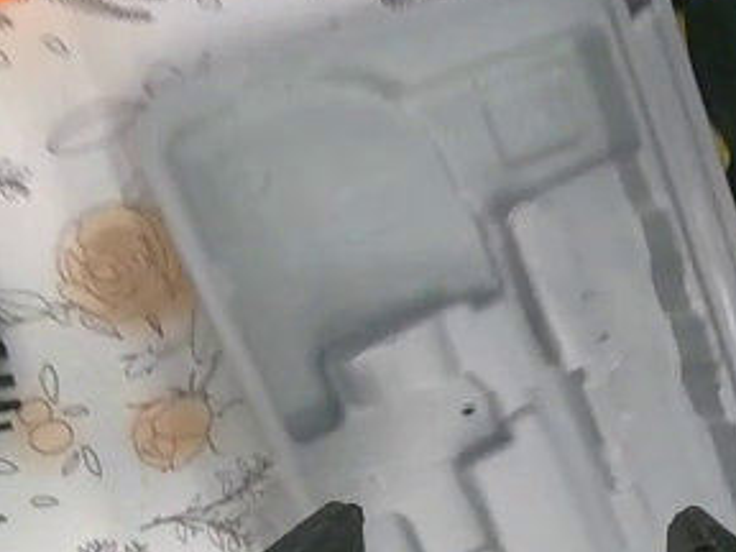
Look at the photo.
How far does the point at (24,88) sit from the point at (719,310)?
A) 36.1 cm B) 17.5 cm
Answer: B
what is distance of the point at (382,52) to the camera
A) 25.3 cm B) 46.5 cm
Answer: A
Measure how far the point at (320,47) and the point at (484,134) are from each other.
A) 9.3 cm B) 19.4 cm C) 2.1 cm D) 4.4 cm
Answer: D
i need the depth for the point at (210,223)
A) 12.1 cm B) 24.4 cm C) 17.2 cm
Answer: B
For this image, determine the depth of the point at (34,525).
A) 14.6 cm B) 9.2 cm C) 23.3 cm
Answer: C
